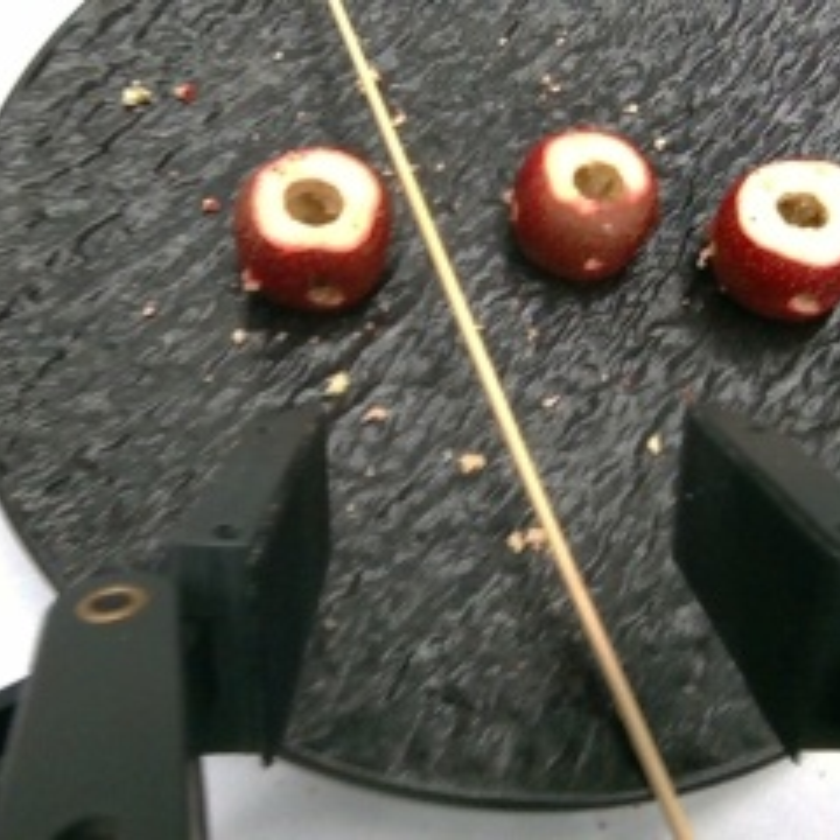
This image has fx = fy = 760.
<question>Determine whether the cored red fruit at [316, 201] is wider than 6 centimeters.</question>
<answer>No.</answer>
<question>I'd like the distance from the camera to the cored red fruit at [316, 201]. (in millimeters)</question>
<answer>145</answer>
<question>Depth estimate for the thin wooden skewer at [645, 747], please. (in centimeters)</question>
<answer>11.1</answer>
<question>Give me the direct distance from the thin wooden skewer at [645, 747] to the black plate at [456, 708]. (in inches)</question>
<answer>1.1</answer>
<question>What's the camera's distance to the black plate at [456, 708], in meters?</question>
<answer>0.117</answer>
